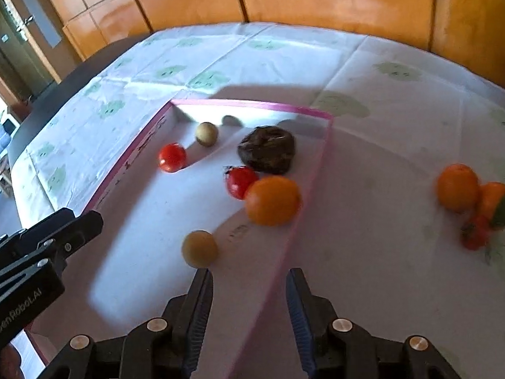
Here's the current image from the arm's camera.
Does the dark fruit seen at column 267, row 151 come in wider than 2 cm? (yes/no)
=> yes
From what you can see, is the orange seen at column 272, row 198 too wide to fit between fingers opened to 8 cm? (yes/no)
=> no
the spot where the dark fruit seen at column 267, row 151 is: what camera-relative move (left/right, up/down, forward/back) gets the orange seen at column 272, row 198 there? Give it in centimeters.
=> 0.1 cm to the left, 3.8 cm up and 2.7 cm forward
